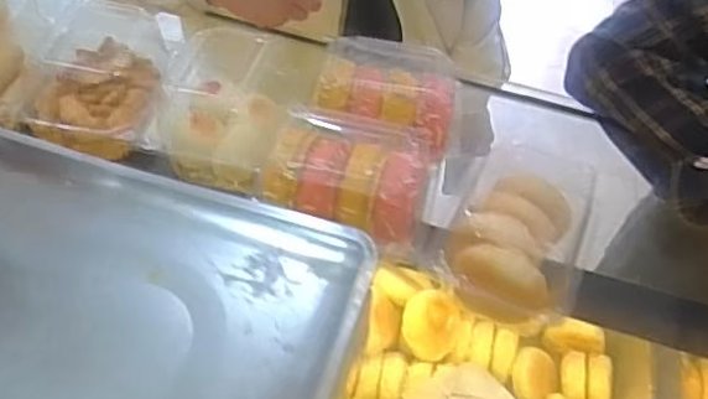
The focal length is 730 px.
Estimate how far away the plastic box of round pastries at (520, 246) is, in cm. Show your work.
Edge pixels: (542, 150), (495, 320)
Actual span ≈ 13.0 cm
Apparent span = √((542 − 495)² + (320 − 150)²) = 176 px
Distance = focal length × actual span / apparent span = 730 × 13.0 / 176 = 53.9 cm
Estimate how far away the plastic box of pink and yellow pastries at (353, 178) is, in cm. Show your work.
Edge pixels: (272, 143), (423, 202)
Actual span ≈ 12.4 cm
Apparent span = √((423 − 272)² + (202 − 143)²) = 162 px
Distance = focal length × actual span / apparent span = 730 × 12.4 / 162 = 55.9 cm
